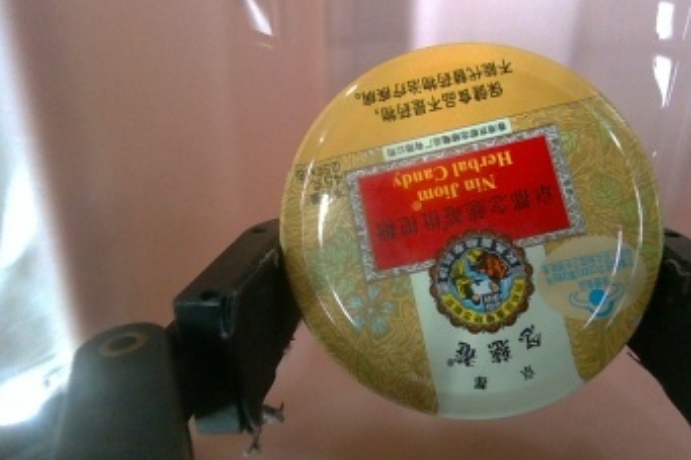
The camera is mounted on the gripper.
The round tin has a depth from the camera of 7.9 centimeters.
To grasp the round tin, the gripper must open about 6.9 centimeters.
